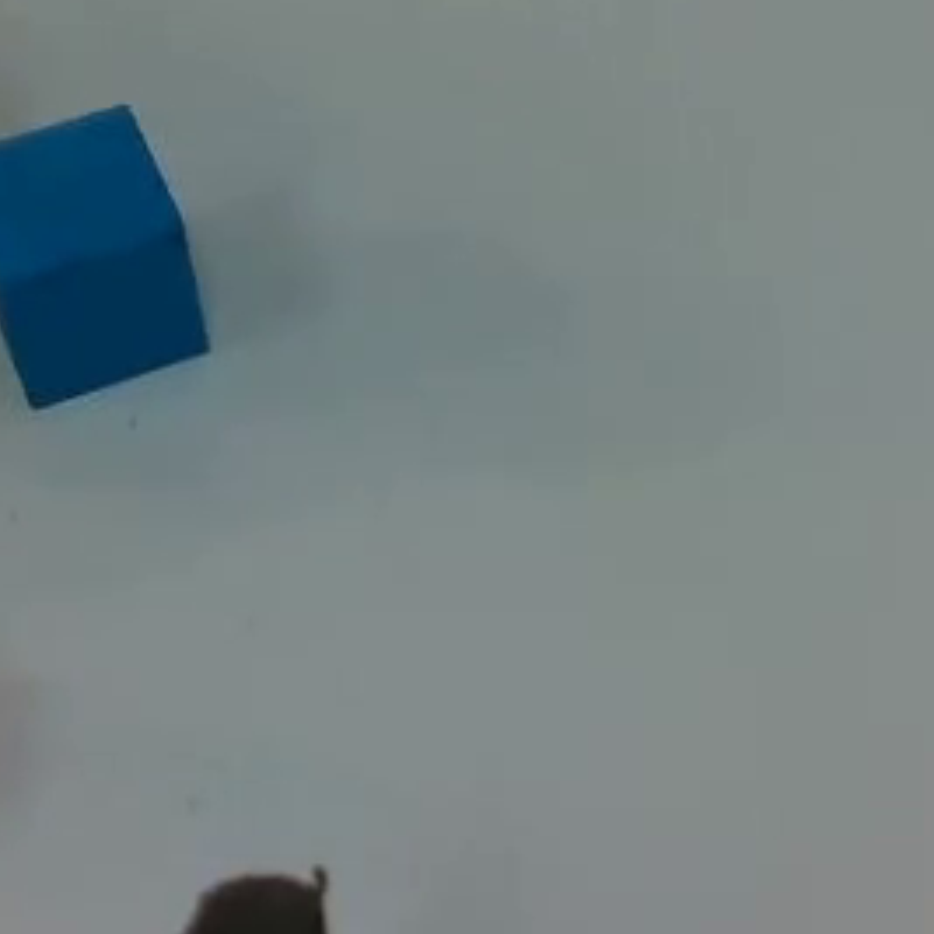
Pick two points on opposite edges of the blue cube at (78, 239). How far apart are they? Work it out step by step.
True span: about 6.6 cm
Edge pixels: (42, 130), (125, 379)
Span in pixels = sqrt((125 - 42)^2 + (379 - 130)^2) = 262 px
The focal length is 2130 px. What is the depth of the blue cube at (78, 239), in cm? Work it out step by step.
Depth = focal length * true span / span in pixels = 2130 * 6.6 / 262 = 53.7 cm
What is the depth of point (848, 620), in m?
0.499
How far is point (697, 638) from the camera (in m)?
0.498
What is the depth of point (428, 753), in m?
0.483
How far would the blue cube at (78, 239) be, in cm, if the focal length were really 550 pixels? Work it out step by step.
Depth = focal length * true span / span in pixels = 550 * 6.6 / 262 = 13.9 cm
